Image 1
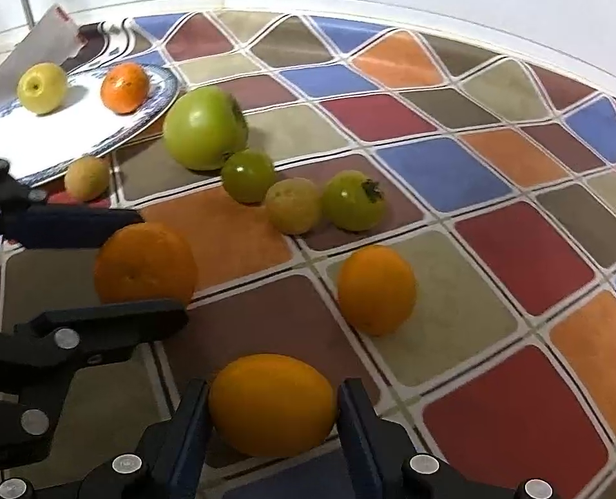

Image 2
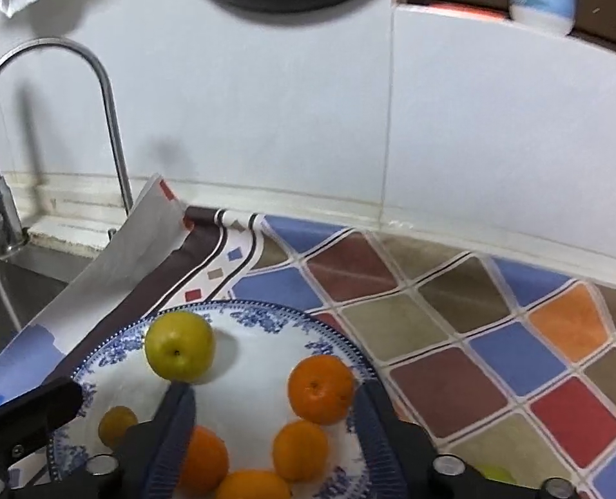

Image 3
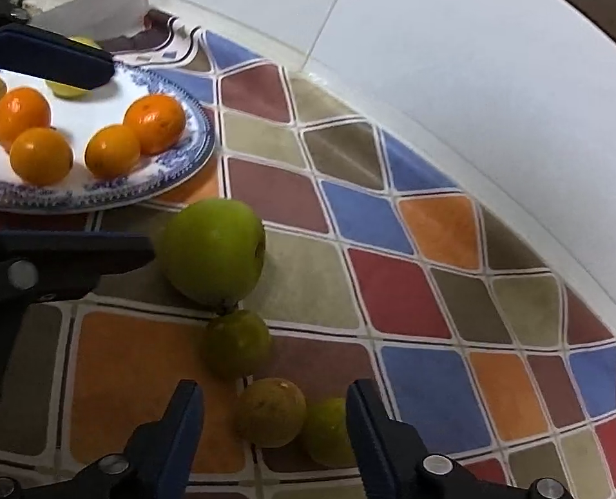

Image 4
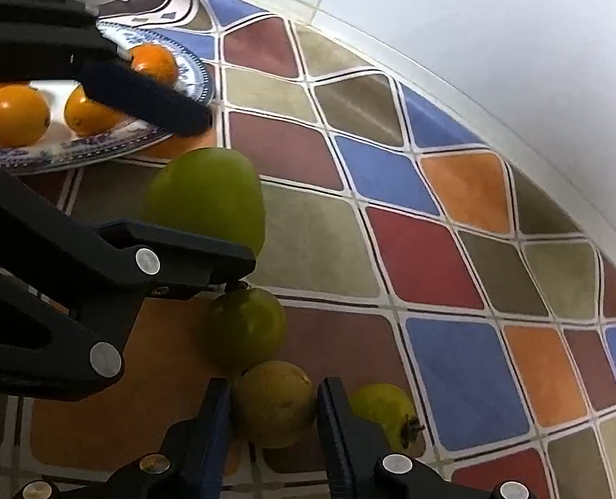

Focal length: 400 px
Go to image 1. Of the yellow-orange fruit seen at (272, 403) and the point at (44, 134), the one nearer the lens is the yellow-orange fruit seen at (272, 403).
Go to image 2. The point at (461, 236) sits 34.7 cm from the camera.
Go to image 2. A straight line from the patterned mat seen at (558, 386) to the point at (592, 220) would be 15.6 cm long.
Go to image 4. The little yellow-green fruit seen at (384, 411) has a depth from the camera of 11.3 cm.
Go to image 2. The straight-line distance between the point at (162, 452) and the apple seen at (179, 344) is 16.1 cm.
